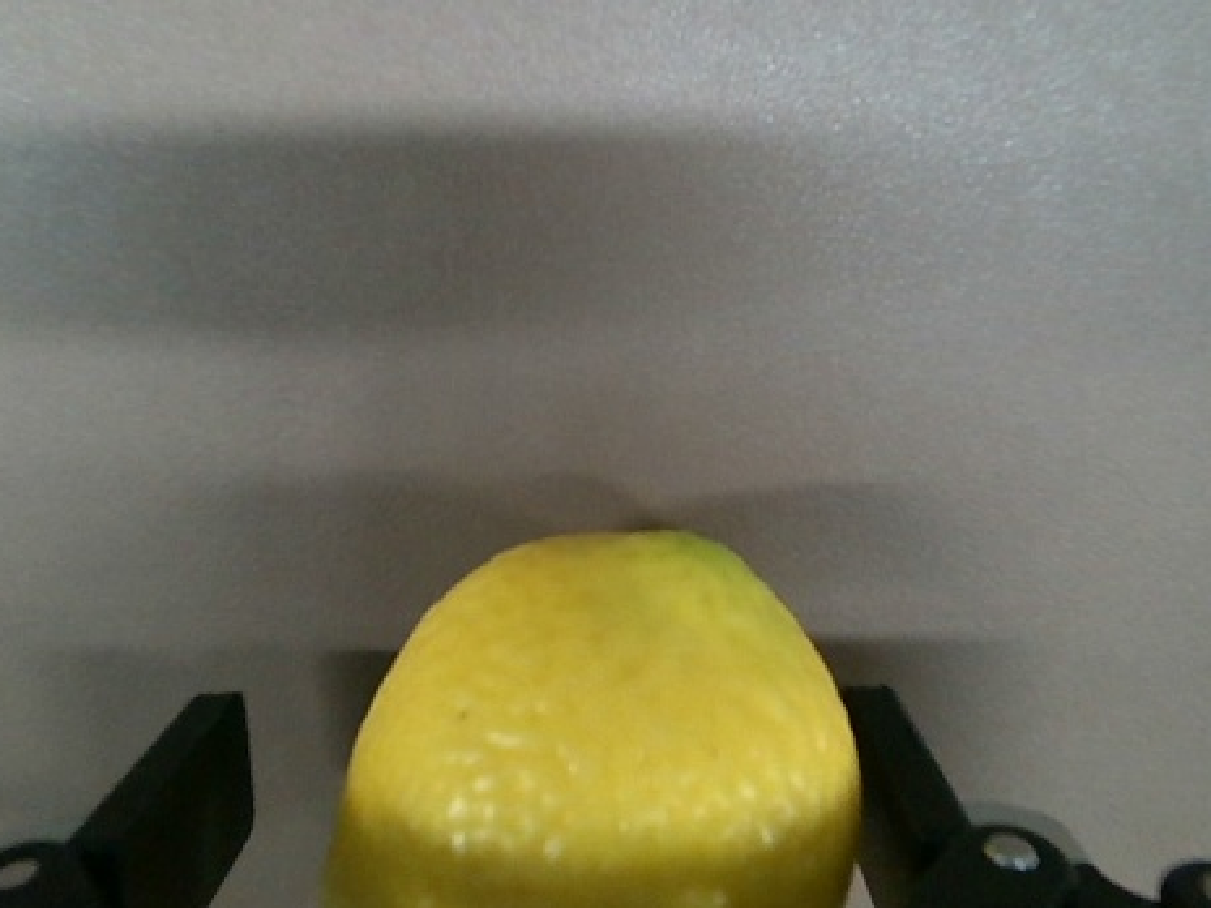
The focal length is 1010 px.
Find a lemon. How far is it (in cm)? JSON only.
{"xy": [604, 763], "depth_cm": 11.1}
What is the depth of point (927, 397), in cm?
14.5
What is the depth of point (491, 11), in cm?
13.8
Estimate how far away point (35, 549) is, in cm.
15.0
